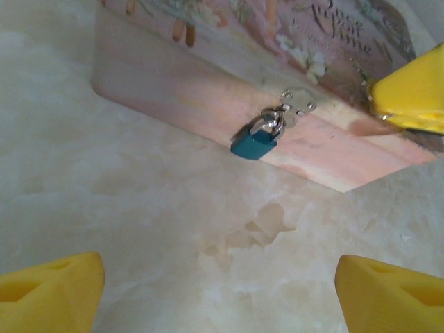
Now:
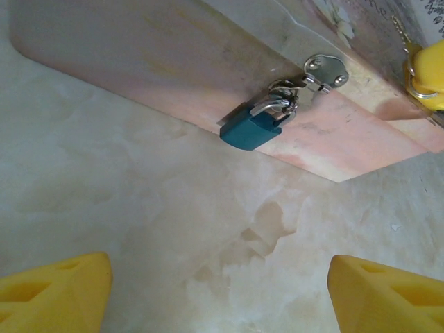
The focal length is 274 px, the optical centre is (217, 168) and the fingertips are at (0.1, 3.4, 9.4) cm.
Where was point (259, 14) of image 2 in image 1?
[243, 66]
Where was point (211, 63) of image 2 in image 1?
[219, 97]
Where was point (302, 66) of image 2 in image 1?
[280, 97]
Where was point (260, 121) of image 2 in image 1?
[259, 137]
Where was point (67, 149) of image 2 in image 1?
[121, 155]
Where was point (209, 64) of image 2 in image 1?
[217, 97]
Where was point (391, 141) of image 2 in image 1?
[375, 154]
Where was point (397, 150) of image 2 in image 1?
[384, 162]
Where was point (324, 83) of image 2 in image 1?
[299, 108]
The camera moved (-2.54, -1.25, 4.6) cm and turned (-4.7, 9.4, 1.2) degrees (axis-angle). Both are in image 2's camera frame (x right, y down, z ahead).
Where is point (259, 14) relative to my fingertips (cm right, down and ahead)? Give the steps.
Same point in image 1: (243, 66)
Lens distortion: small
Corrected for the turn = (243, 66) rotated by (4.7, -9.4, -1.2) degrees = (196, 40)
Shift in x = 196 − 259 = -63 px
Pixels from centre = 196 − 217 = -21 px
Depth = (focal length × move right − pixels from centre × move ahead) ÷ shift = (274 × (-2.54) − (-21) × 4.6) ÷ (-63) = (-695.96 − (-96.6)) ÷ (-63) = -599.36 ÷ (-63) = 9.5 cm
Right of the camera = (x − centre x) × depth ÷ focal length = (259 − 217) × 9.5 ÷ 274 = 1.5 cm
Down from the camera = (y − centre y) × depth ÷ focal length = (14 − 168) × 9.5 ÷ 274 = -5.3 cm
From the fingertips = (right, down, depth) − fingertips = (1.5, -5.3, 9.5) − (0.1, 3.4, 9.4) = (1.4, -8.7, 0.1) cm
Between the fingers? no
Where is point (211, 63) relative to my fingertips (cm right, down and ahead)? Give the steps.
Same point in image 1: (219, 97)
Lens distortion: small
Corrected for the turn = (219, 97) rotated by (4.7, -9.4, -1.2) degrees = (171, 72)
Shift in x = 171 − 211 = -40 px
Pixels from centre = 171 − 217 = -46 px
Depth = (focal length × move right − pixels from centre × move ahead) ÷ shift = (274 × (-2.54) − (-46) × 4.6) ÷ (-40) = (-695.96 − (-211.6)) ÷ (-40) = -484.36 ÷ (-40) = 12.1 cm
Right of the camera = (x − centre x) × depth ÷ focal length = (211 − 217) × 12.1 ÷ 274 = -0.3 cm
Down from the camera = (y − centre y) × depth ÷ focal length = (63 − 168) × 12.1 ÷ 274 = -4.6 cm
From the fingertips = (right, down, depth) − fingertips = (-0.3, -4.6, 12.1) − (0.1, 3.4, 9.4) = (-0.4, -8.0, 2.7) cm
Between the fingers? no
